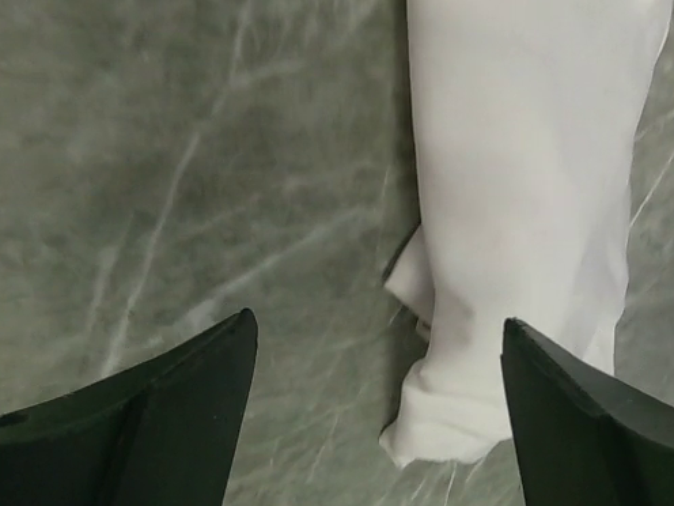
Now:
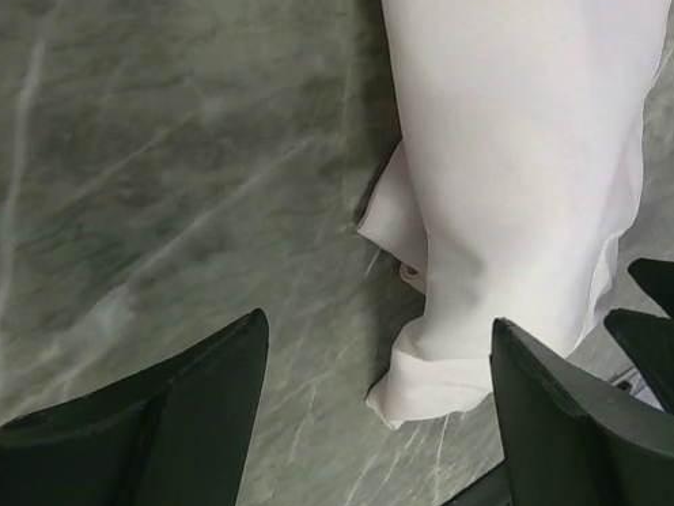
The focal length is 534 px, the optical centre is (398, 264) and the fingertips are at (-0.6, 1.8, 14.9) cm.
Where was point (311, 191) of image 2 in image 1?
[352, 250]
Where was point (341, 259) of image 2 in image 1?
[370, 307]
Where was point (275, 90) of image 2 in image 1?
[335, 175]
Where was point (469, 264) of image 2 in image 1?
[462, 315]
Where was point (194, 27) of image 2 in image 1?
[288, 131]
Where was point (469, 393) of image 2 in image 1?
[470, 442]
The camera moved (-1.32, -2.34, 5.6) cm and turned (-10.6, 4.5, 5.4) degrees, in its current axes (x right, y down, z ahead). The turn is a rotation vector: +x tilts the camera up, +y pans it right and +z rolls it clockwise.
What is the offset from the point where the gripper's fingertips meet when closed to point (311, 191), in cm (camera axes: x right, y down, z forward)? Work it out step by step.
In image 1: (352, 250)
Lens distortion: small
Without the rotation = (352, 250) rotated by (10.6, -4.5, -5.4) degrees = (302, 156)
Parallax in y = 156 - 191 = -35 px
Pixels from centre = 156 - 264 = -108 px
Depth = (focal length * move down - pixels from centre * move ahead) / parallax = (534 * (-2.34) - (-108) * 5.6) / (-35) = (-1249.56 - (-604.8)) / (-35) = -644.76 / (-35) = 18.4 cm
Right of the camera = (x - centre x) * depth / focal length = (311 - 398) * 18.4 / 534 = -3.0 cm
Down from the camera = (y - centre y) * depth / focal length = (191 - 264) * 18.4 / 534 = -2.5 cm
Offset = (right, down, depth) - fingertips = (-3.0, -2.5, 18.4) - (-0.6, 1.8, 14.9) = (-2.4, -4.3, 3.5) cm
Between the fingers? no
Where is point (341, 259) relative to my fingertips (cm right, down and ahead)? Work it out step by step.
In image 1: (370, 307)
Lens distortion: small
Without the rotation = (370, 307) rotated by (10.6, -4.5, -5.4) degrees = (327, 212)
Parallax in y = 212 - 259 = -47 px
Pixels from centre = 212 - 264 = -52 px
Depth = (focal length * move down - pixels from centre * move ahead) / parallax = (534 * (-2.34) - (-52) * 5.6) / (-47) = (-1249.56 - (-291.2)) / (-47) = -958.36 / (-47) = 20.4 cm
Right of the camera = (x - centre x) * depth / focal length = (341 - 398) * 20.4 / 534 = -2.2 cm
Down from the camera = (y - centre y) * depth / focal length = (259 - 264) * 20.4 / 534 = -0.2 cm
Offset = (right, down, depth) - fingertips = (-2.2, -0.2, 20.4) - (-0.6, 1.8, 14.9) = (-1.6, -2.0, 5.5) cm
Between the fingers? no
